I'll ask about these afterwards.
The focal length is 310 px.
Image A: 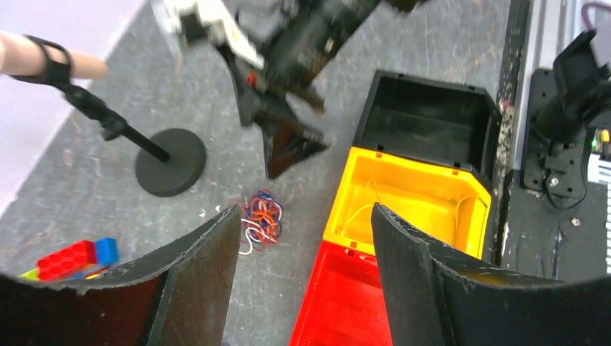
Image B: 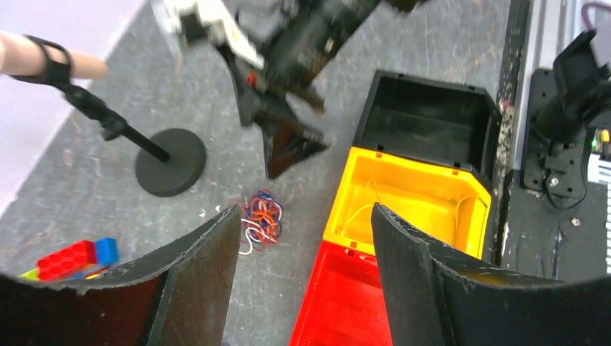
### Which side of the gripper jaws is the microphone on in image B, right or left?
Left.

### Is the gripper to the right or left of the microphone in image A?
Right.

